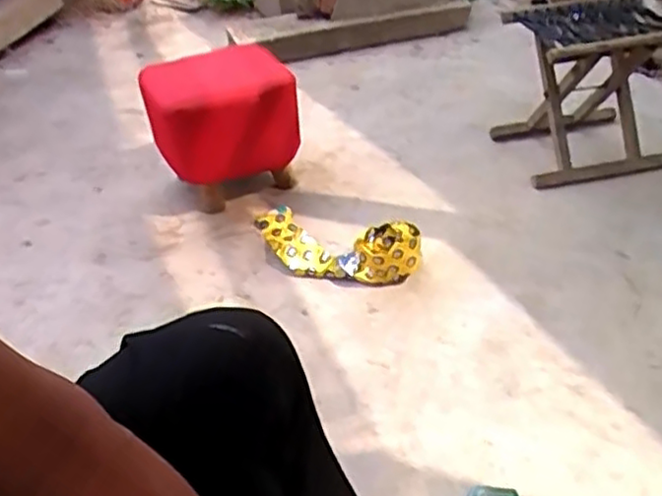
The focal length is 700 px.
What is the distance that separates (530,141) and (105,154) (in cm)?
103.2

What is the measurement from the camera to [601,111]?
163.5cm

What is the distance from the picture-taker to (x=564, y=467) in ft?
2.99

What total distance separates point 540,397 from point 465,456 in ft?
0.54

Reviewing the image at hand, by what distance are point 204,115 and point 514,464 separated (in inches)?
34.22

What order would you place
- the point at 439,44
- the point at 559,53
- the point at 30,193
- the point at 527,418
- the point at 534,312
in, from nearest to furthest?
1. the point at 527,418
2. the point at 534,312
3. the point at 559,53
4. the point at 30,193
5. the point at 439,44

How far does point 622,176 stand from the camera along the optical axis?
1.47m

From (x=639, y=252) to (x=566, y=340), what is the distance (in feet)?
0.87

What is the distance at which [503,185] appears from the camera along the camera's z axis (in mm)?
1506

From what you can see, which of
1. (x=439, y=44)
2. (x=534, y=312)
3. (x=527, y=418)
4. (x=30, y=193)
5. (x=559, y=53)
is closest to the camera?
(x=527, y=418)

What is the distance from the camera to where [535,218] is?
139.9 centimetres

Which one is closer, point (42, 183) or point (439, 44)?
point (42, 183)

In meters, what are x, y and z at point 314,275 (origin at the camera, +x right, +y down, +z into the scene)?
(-0.029, 0.048, 1.257)

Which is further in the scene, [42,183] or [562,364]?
[42,183]

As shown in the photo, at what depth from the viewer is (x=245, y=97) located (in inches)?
53.46

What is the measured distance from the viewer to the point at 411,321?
1.18 meters

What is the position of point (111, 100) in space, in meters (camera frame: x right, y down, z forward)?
(-0.606, -0.407, 1.948)

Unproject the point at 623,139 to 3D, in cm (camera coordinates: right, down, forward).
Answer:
(66.6, -24.8, 160.6)

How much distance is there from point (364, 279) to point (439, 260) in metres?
0.15

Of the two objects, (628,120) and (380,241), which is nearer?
(380,241)

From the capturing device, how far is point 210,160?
1.40 metres

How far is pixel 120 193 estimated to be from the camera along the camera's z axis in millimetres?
1601

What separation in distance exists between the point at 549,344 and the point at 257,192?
2.221 feet
